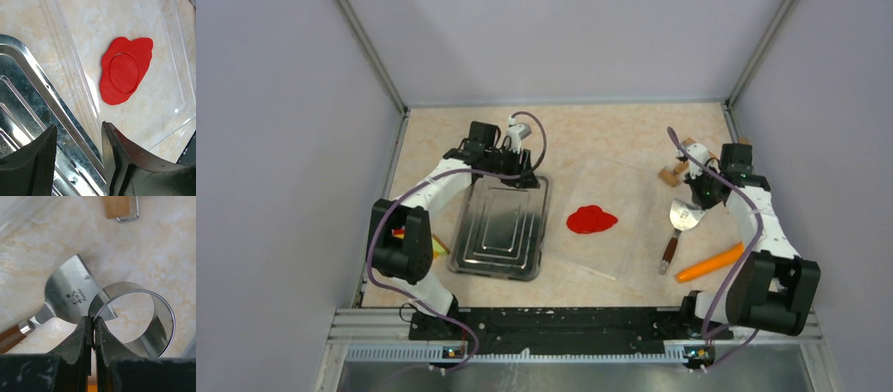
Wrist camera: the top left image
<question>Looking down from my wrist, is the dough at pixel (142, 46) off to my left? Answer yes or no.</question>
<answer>No.</answer>
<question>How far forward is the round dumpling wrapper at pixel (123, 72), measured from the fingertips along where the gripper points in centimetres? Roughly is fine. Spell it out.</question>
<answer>Sixteen centimetres.</answer>
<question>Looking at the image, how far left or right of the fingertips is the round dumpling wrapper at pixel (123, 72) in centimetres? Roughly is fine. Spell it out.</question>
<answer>Right by seven centimetres.</answer>
